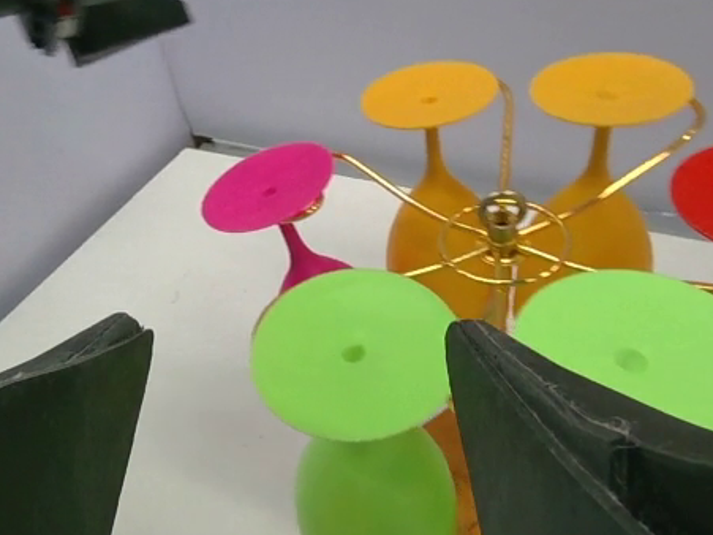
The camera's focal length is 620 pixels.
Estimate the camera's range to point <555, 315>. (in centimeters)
I'd estimate 22 cm.

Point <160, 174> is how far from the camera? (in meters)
Close to 0.95 m.

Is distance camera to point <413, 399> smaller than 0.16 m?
no

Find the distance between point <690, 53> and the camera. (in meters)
It's roughly 0.61 m from the lens.

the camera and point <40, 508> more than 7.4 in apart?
no

